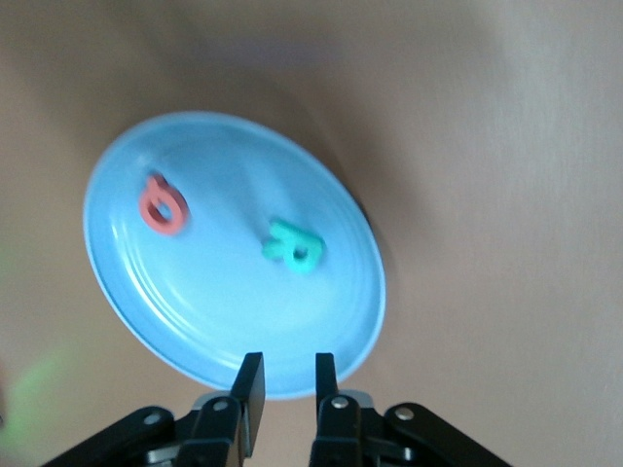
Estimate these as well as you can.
Check which of the point at x=578, y=308 and the point at x=579, y=119 is farther from the camera. Return JSON. -> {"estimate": "point at x=578, y=308"}
Now find how far the point at x=578, y=308 is from the point at x=343, y=278. Answer in cm. Return JSON. -> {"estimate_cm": 13.1}
Is the camera closer to the point at x=106, y=130 than to the point at x=379, y=46? Return JSON. -> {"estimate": false}
Give me the depth of the point at x=343, y=278. Answer in cm. Return JSON. -> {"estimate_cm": 23.0}
Along the viewing direction, how far away is the point at x=536, y=361, in cm? Return JSON. -> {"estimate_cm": 22.4}
Is the point at x=246, y=314 less than 14 cm from the camera? Return JSON. -> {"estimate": false}
how far is the point at x=536, y=361 from the point at x=579, y=119 in real life
Answer in cm. Return JSON. -> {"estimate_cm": 14.1}
